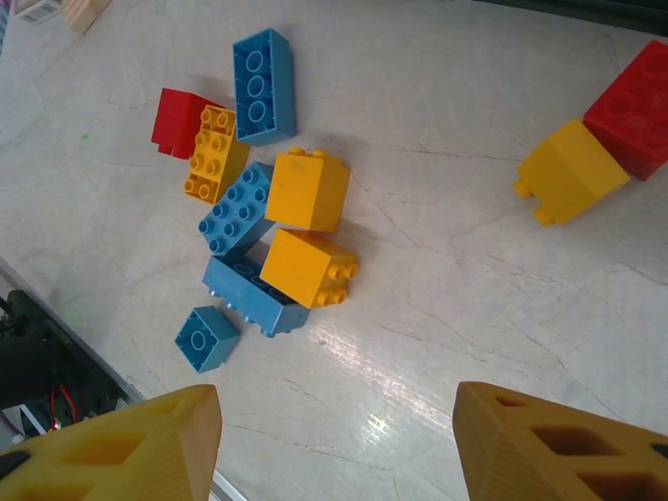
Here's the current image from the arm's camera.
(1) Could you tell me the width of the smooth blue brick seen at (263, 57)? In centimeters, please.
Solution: 3.7 cm
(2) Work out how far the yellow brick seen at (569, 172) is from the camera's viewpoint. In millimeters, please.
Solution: 161 mm
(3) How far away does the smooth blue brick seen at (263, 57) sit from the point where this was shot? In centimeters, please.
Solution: 25.0 cm
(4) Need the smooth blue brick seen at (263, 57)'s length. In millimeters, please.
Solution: 67 mm
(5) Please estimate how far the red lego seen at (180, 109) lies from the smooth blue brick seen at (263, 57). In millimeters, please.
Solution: 68 mm
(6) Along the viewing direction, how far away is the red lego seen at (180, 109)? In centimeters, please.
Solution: 27.2 cm
